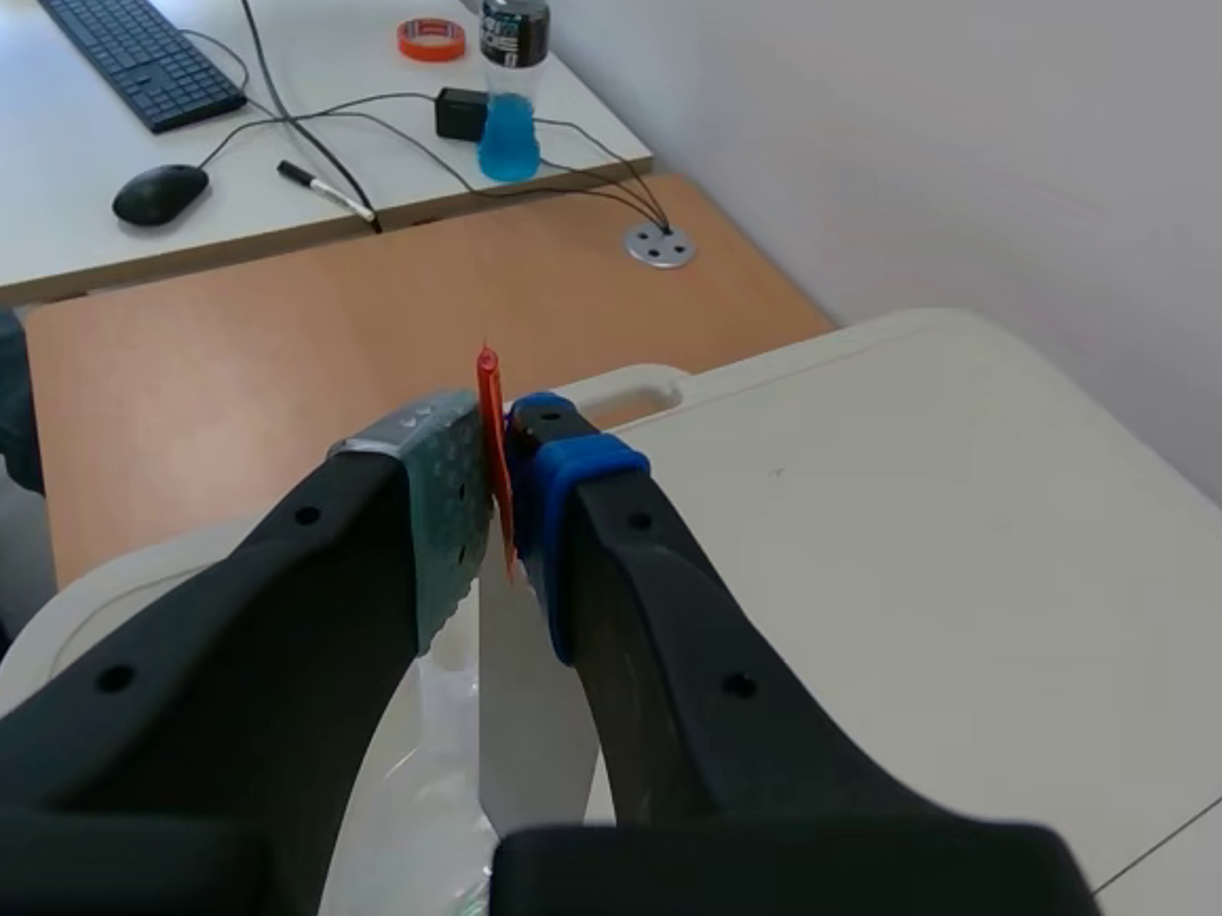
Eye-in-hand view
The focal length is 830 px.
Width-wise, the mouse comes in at 5.4 cm.
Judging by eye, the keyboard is 102.3 cm from the camera.
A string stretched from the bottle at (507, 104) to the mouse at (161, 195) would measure 36.2 cm.
